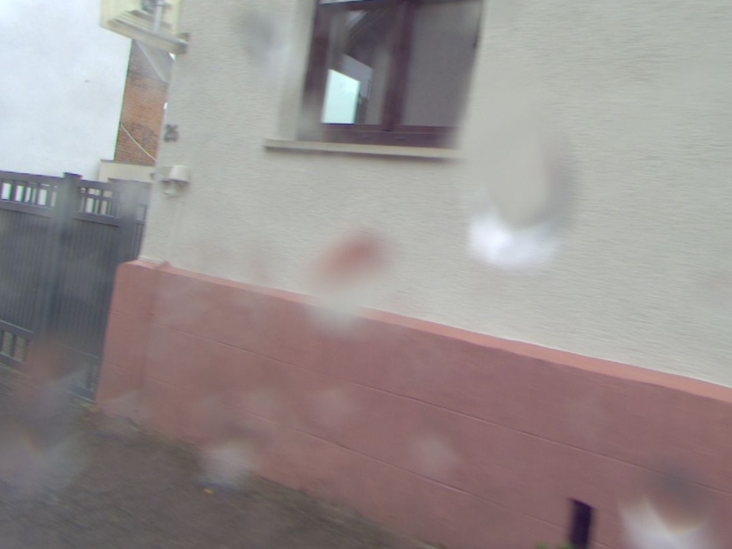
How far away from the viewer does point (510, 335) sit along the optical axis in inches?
140

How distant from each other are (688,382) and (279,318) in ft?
7.91

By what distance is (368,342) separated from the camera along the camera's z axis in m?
3.94

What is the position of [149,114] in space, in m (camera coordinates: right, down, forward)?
(-5.95, -4.32, 20.57)

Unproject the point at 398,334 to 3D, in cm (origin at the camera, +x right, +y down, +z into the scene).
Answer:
(18, 31, 384)

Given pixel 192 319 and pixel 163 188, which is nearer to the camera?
pixel 192 319

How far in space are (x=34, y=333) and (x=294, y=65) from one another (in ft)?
10.8

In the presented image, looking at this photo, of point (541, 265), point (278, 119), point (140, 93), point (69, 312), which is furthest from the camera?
point (140, 93)

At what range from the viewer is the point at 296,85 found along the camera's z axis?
486 cm

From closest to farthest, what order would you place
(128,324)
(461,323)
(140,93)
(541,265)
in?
1. (541,265)
2. (461,323)
3. (128,324)
4. (140,93)

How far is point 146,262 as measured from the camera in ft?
37.8

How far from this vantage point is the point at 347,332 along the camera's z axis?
13.3 ft

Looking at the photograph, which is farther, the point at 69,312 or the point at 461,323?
the point at 69,312

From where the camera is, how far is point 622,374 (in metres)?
3.16

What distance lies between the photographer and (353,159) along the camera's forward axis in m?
4.29

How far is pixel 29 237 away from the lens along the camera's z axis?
649 cm

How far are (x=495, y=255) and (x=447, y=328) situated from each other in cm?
46

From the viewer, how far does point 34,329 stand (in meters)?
6.26

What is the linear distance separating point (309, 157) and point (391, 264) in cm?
95

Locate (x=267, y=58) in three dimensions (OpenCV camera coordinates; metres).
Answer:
(-0.65, -1.40, 4.88)

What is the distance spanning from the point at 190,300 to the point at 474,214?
2192 mm

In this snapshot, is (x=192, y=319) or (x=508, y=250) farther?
(x=192, y=319)

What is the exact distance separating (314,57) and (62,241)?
8.93 feet
